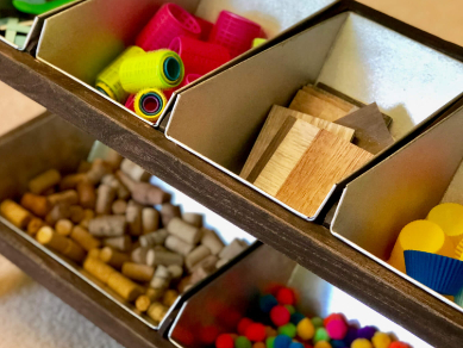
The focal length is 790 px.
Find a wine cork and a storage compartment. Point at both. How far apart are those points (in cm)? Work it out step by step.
Wine cork: at (107, 225), depth ≈ 92.8 cm
Storage compartment: at (330, 64), depth ≈ 81.2 cm
Difference in the image plane ≈ 30.3 cm
Depth difference = 92.8 − 81.2 = 11.6 cm
Distance = √(difference in the image plane² + depth difference²) = √(30.3² + 11.6²) = 32.4 cm
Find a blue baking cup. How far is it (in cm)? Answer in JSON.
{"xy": [437, 271], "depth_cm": 61.3}
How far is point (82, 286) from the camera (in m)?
0.792
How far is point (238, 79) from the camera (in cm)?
69.6
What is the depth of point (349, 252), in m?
0.598
